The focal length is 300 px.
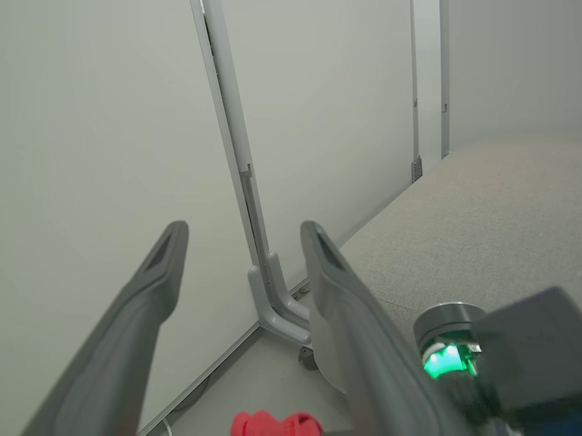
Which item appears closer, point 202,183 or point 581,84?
point 202,183

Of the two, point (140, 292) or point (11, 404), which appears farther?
point (11, 404)

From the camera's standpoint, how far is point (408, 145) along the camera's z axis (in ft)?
4.924

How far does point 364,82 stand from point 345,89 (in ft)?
0.441

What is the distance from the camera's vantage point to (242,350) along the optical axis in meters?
0.845

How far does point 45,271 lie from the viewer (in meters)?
0.418

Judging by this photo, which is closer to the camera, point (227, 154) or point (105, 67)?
point (105, 67)

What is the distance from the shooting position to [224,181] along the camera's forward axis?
67.6 cm

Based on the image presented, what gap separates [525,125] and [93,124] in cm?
152.2

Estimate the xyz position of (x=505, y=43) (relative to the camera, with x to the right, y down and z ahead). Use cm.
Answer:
(82.8, -67.3, 118.6)

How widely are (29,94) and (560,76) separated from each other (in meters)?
1.579

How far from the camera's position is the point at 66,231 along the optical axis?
43.4 cm

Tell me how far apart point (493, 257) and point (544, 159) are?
486 mm

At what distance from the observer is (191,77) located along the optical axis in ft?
1.864

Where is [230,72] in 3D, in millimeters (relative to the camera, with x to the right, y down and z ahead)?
(-134, -325, 638)

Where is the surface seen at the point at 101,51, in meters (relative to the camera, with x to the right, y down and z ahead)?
(-0.307, -0.274, 0.433)

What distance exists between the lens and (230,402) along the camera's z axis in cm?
70.0

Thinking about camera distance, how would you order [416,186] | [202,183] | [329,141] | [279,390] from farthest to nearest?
1. [329,141]
2. [416,186]
3. [279,390]
4. [202,183]

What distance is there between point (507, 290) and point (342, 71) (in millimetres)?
809

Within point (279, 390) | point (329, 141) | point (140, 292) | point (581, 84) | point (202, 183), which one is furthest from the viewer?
point (581, 84)

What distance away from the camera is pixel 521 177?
704mm

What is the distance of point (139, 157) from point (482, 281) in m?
0.578

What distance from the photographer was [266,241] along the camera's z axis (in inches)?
32.20
